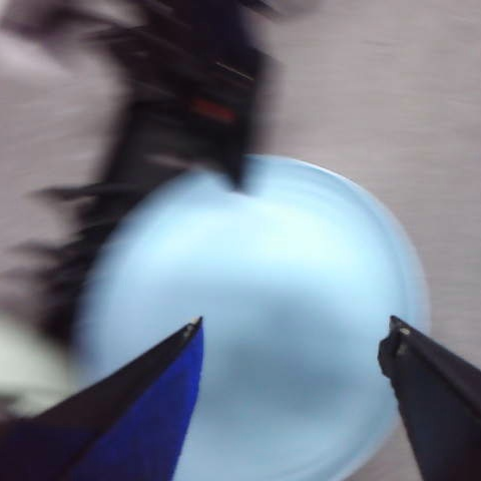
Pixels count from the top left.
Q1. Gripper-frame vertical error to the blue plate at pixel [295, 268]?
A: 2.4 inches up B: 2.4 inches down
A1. B

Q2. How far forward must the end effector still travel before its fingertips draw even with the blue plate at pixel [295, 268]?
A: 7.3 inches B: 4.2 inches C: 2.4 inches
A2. A

